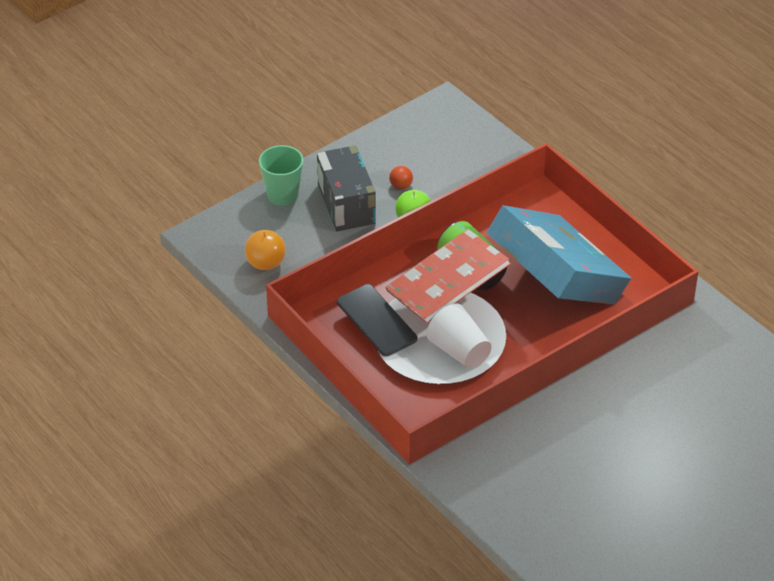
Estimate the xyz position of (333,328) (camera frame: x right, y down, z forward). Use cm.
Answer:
(-9.0, 6.4, 343.9)

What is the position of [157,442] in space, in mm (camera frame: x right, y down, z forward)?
(-462, 306, 4145)

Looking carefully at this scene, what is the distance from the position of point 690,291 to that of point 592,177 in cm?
126.8

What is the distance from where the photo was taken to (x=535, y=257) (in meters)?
3.391

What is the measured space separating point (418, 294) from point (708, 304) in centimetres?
50.0

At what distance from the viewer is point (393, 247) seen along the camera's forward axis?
3.555 metres

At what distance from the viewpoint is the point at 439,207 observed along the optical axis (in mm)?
3568

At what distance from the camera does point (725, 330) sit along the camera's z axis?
3.440 m

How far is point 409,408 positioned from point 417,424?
1.42 inches

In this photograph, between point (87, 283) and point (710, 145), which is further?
point (710, 145)

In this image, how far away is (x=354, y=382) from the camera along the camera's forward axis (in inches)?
129.04

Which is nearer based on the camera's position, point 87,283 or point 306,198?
point 306,198

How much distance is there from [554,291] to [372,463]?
2.867 feet

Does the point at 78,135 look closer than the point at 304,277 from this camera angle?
No

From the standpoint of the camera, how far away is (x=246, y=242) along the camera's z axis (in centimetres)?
352.4

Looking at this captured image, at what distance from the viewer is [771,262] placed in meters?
4.502

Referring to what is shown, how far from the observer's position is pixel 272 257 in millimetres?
3500
